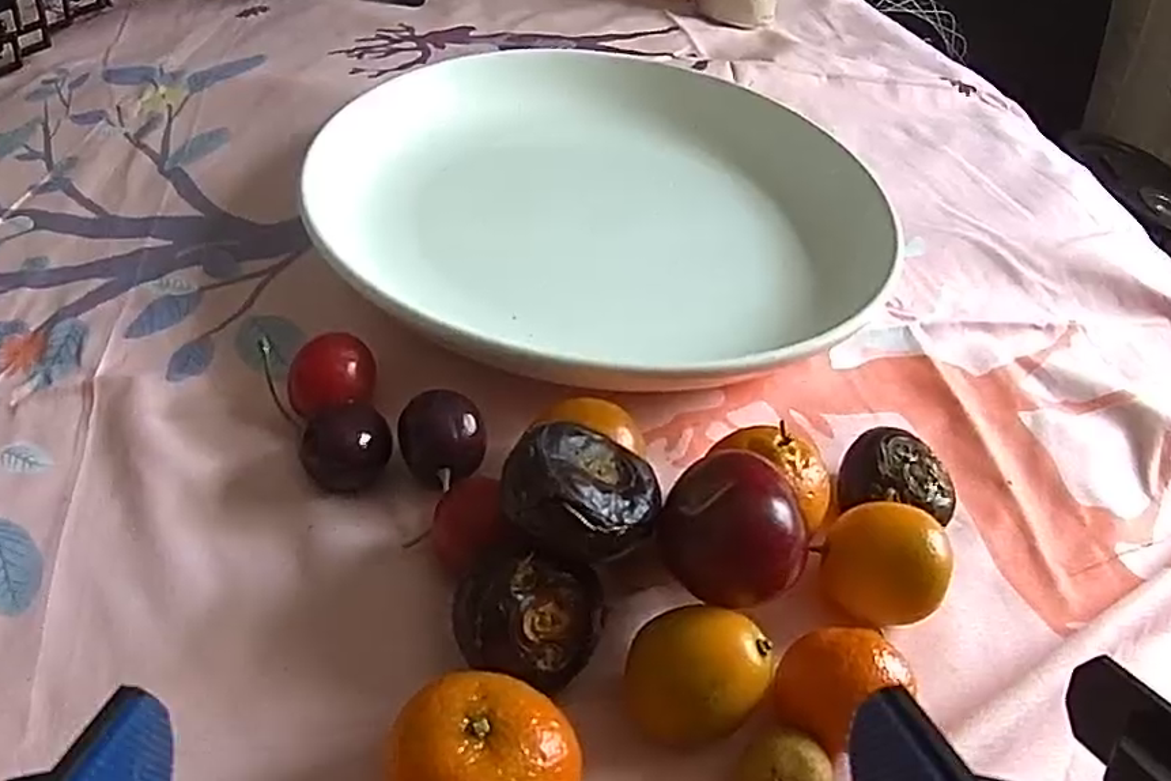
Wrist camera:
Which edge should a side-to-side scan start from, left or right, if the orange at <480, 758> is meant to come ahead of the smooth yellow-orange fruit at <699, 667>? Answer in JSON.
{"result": "left"}
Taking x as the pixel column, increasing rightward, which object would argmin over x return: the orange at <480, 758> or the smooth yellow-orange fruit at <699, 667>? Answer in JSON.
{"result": "the orange"}
